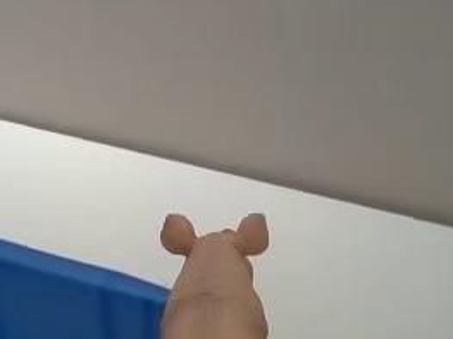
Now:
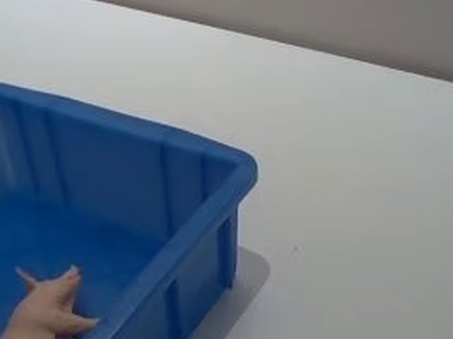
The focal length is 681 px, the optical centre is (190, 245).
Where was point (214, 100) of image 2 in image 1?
[140, 227]
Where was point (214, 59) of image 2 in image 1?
[136, 184]
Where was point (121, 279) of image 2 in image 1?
out of view
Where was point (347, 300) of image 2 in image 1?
out of view
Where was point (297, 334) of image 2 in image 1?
out of view
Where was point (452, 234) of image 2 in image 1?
out of view
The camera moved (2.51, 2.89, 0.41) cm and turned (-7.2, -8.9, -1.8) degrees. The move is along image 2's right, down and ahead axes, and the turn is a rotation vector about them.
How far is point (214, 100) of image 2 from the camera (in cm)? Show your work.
Match in image 1: (140, 227)
Lens distortion: small
With the camera's turn undone = (140, 227) rotated by (7.2, 8.9, 1.8) degrees = (248, 141)
Disparity in y = 141 − 100 = 41 px
Pixels from centre = 141 − 245 = -104 px
Depth = (focal length × move down − pixels from centre × move ahead) ÷ disparity = (681 × 2.89 − (-104) × 0.41) ÷ 41 = (1968.09 − (-42.64)) ÷ 41 = 2010.73 ÷ 41 = 49.0 cm
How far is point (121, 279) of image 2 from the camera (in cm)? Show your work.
Match in image 1: out of view, so can't triangulate
Depth ≈ 36.3 cm
